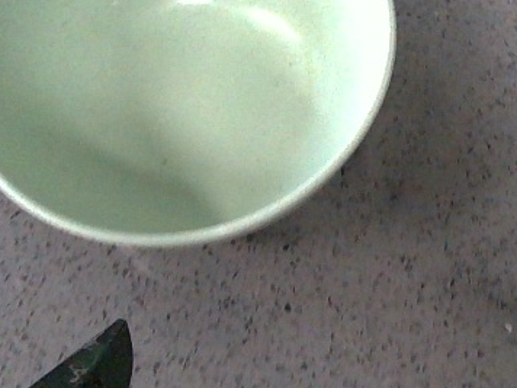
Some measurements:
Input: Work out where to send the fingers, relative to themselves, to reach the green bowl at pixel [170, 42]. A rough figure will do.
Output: Left 6 centimeters, up 1 centimeter and forward 16 centimeters
